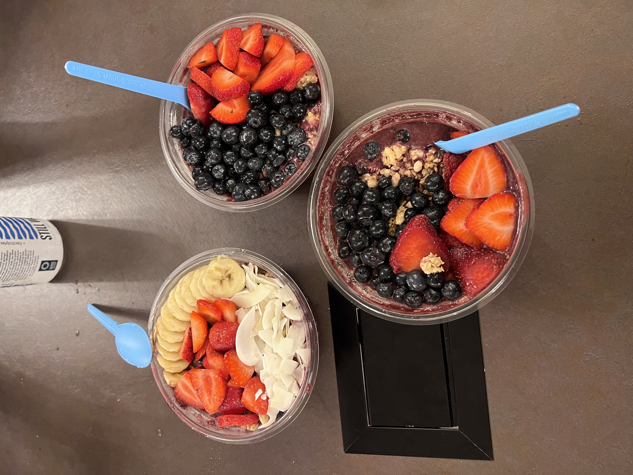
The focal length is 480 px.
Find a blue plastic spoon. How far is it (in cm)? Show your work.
Location: (509, 128)
Opposite edges: (442, 147), (580, 108)
Span in the image = √((580 - 442)² + (147 - 108)²) = 143 px
True span ≈ 9.1 cm
Depth = focal length · true span / span in the image = 480 · 9.1 / 143 = 30.5 cm
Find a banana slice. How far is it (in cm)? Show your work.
Location: (224, 278)
Opposite edges: (202, 277), (245, 279)
Span in the image = √((245 - 202)² + (279 - 277)²) = 43 px
True span ≈ 3.6 cm
Depth = focal length · true span / span in the image = 480 · 3.6 / 43 = 40.2 cm
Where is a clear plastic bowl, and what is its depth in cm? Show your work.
Location: (326, 203)
Opposite edges: (326, 273), (507, 140)
Span in the image = √((507 - 326)² + (273 - 140)²) = 225 px
True span ≈ 17.7 cm
Depth = focal length · true span / span in the image = 480 · 17.7 / 225 = 37.8 cm
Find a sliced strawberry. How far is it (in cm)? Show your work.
Location: (417, 246)
Opposite edges: (391, 266), (437, 231)
Span in the image = √((437 - 391)² + (266 - 231)²) = 58 px
True span ≈ 4.2 cm
Depth = focal length · true span / span in the image = 480 · 4.2 / 58 = 34.8 cm
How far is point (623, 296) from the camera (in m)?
0.394
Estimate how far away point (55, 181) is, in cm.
49.1
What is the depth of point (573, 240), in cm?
39.7
